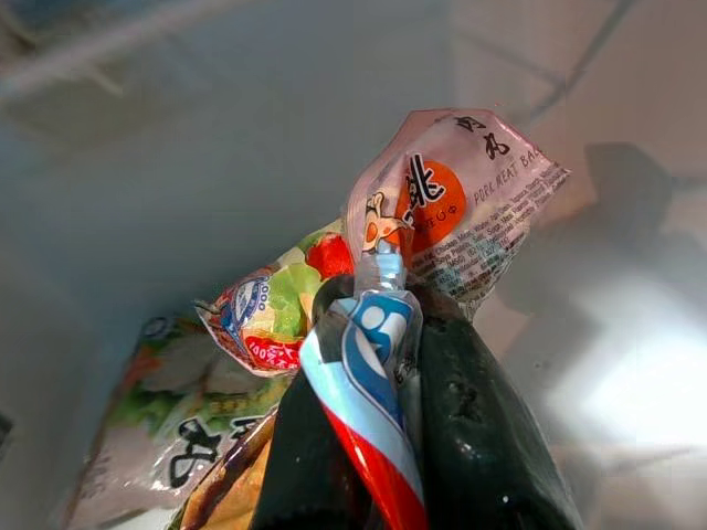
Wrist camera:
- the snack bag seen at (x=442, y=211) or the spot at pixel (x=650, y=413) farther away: the spot at pixel (x=650, y=413)
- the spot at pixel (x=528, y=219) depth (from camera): 10.8cm
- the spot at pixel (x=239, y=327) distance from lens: 12.2cm
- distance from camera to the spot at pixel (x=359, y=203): 9.9cm
